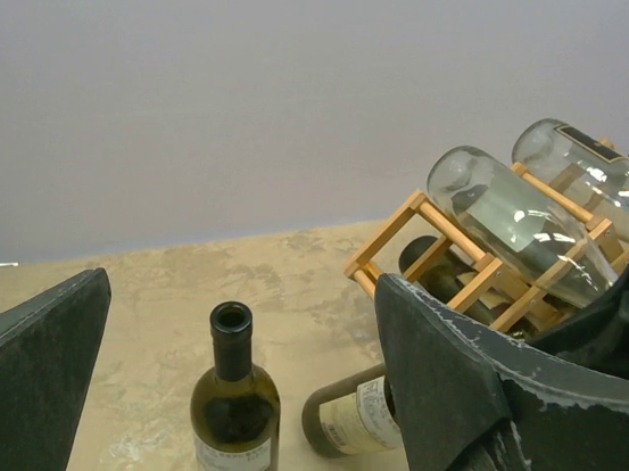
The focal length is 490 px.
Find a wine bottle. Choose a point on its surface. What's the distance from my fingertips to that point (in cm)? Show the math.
Where the fingertips would meet: at (240, 281), depth ~ 14.8 cm
Wine bottle: at (233, 405), depth ~ 37.2 cm
Forward = object depth - fingertip depth = 37.2 - 14.8 = 22.4 cm
Right of the fingertips ~ -1.7 cm
Down from the fingertips ~ 13.2 cm
Total distance = sqrt(forward**2 + right**2 + down**2) = sqrt(22.4**2 + (-1.7)**2 + 13.2**2) = 26.1 cm
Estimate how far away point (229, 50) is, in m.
0.679
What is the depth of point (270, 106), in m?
0.739
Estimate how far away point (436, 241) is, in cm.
61.7
